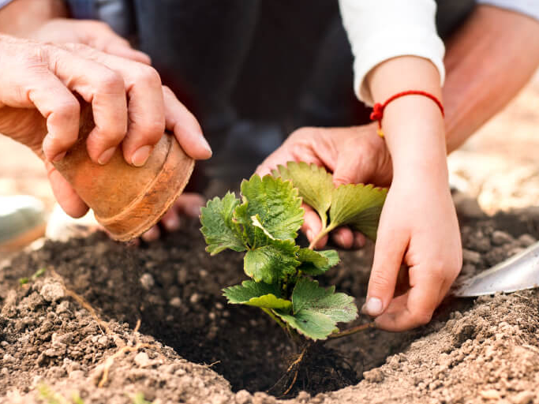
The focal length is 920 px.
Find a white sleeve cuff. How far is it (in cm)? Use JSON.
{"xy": [387, 4], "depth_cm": 64.4}
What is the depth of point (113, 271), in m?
0.685
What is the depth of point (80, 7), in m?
0.794
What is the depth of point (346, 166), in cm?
64.1
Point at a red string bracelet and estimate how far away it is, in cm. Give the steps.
Location: (407, 92)
Endpoints: (369, 117), (435, 96)
Size in pixels = √((435 - 369)² + (117 - 96)²) = 69 px
Actual size ≈ 4.7 cm
Depth = focal length × actual size / size in pixels = 920 × 4.7 / 69 = 62.7 cm
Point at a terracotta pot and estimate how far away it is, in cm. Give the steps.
Location: (127, 184)
Endpoints: (55, 167), (183, 188)
Size in pixels = √((183 - 55)² + (188 - 167)²) = 130 px
Actual size ≈ 8.4 cm
Depth = focal length × actual size / size in pixels = 920 × 8.4 / 130 = 59.4 cm
